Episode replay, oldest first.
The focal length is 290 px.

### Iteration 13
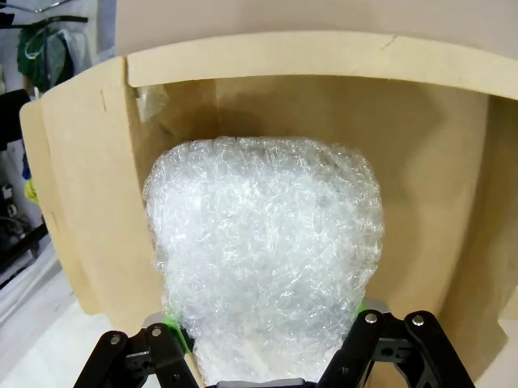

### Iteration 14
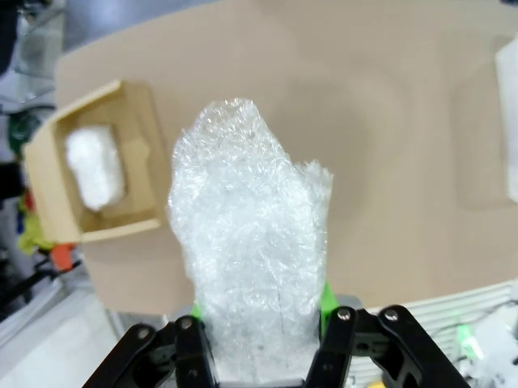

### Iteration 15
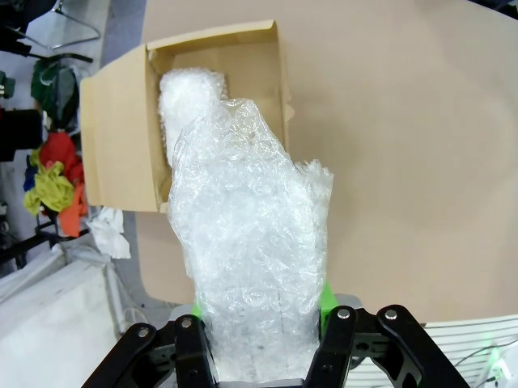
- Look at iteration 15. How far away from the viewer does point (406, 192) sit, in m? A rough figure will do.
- around 0.42 metres
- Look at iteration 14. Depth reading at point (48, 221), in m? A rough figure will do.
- around 0.54 metres
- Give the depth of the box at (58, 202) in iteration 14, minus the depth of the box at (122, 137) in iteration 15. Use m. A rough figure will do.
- 0.07 metres
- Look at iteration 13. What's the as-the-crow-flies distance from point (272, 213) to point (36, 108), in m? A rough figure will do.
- around 0.22 metres
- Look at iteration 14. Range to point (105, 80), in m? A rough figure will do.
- around 0.49 metres
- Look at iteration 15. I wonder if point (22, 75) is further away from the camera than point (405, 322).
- yes
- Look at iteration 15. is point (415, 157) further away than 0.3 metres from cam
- yes
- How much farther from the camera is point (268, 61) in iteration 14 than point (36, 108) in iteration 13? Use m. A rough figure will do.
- 0.26 metres
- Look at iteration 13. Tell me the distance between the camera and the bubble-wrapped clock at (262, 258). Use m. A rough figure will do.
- around 0.10 metres
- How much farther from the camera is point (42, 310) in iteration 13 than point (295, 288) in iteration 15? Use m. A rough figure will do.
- 0.89 metres
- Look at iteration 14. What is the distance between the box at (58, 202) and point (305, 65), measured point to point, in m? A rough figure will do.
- around 0.51 metres
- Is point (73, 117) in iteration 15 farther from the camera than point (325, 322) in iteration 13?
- yes
